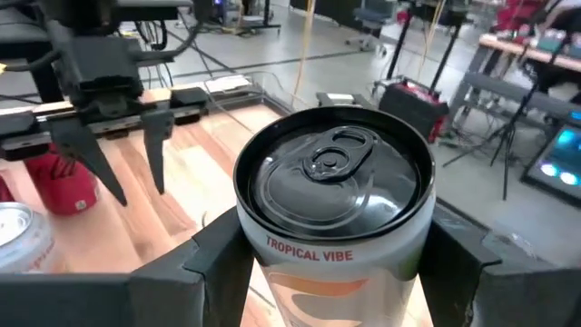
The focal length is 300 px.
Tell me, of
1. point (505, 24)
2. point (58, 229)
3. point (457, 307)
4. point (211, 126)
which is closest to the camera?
point (457, 307)

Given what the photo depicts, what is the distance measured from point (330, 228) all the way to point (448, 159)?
261.0cm

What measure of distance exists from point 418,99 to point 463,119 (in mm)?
855

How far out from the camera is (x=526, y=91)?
2098 millimetres

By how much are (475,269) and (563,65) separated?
2.46m

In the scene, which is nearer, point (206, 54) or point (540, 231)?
point (540, 231)

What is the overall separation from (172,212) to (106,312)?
1.421ft

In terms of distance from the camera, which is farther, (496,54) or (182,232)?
(496,54)

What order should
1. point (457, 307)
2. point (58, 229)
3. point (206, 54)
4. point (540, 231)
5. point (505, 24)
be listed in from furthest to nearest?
point (206, 54)
point (505, 24)
point (540, 231)
point (58, 229)
point (457, 307)

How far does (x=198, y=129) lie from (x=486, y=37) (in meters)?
2.38

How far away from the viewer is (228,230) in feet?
0.26

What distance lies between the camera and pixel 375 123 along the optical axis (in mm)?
95

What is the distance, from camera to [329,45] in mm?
4575

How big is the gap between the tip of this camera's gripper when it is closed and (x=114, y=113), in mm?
257

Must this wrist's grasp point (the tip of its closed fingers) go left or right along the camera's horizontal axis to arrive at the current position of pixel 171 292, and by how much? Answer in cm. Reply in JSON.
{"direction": "left", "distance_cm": 3.1}

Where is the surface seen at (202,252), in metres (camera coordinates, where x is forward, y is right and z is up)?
(0.067, -0.021, -0.020)

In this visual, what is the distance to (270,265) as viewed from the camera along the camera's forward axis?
0.265ft

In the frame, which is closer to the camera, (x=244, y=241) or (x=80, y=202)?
(x=244, y=241)

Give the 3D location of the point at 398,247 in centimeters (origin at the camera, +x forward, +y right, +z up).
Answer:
(7.2, 2.5, -2.0)

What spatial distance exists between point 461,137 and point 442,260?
287.6 cm

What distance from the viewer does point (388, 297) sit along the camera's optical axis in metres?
0.08

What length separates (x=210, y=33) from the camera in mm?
4264

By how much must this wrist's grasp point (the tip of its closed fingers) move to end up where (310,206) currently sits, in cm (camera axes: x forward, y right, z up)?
(-3.3, -0.7, 0.8)

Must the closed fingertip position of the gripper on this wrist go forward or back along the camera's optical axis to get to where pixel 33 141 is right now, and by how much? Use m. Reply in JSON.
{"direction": "forward", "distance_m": 0.142}

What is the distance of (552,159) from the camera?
2.20m

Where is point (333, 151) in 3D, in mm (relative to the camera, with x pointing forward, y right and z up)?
(88, 12, 4)

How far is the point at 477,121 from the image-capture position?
2854 millimetres
